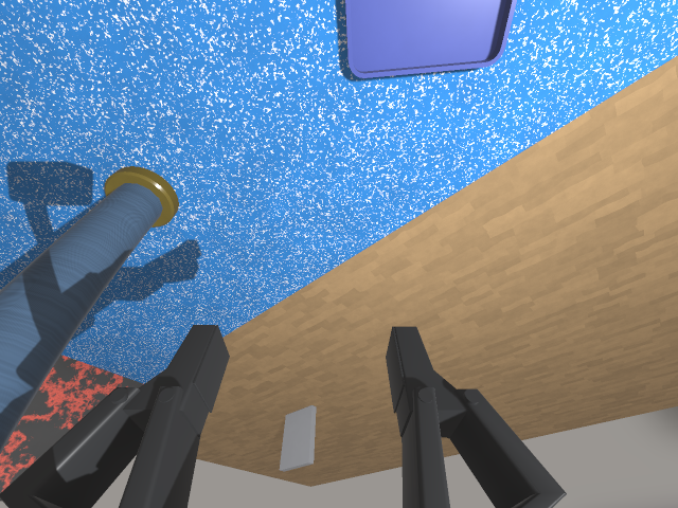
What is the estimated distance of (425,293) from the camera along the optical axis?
5.723 feet

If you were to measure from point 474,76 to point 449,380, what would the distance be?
2.64 meters

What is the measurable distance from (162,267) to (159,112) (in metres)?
0.28

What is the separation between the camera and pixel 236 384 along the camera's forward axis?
8.159 ft

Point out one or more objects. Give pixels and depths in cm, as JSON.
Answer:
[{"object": "tray", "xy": [425, 35], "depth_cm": 30.1}]

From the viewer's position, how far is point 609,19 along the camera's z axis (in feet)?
0.97

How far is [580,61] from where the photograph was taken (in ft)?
1.05

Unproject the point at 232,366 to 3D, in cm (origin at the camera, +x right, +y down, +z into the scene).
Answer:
(-84.6, 89.7, 228.6)

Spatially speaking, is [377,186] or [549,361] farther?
[549,361]

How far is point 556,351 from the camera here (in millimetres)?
2199

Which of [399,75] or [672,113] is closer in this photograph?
[399,75]

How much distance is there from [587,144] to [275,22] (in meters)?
1.39

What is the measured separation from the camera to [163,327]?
2.078 feet

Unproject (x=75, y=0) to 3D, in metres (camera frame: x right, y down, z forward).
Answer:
(-0.258, -0.249, 0.282)

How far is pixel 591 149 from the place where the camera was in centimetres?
117.8

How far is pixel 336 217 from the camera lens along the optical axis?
0.45 meters

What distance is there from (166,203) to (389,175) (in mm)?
318

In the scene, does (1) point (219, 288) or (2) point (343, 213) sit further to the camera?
(1) point (219, 288)
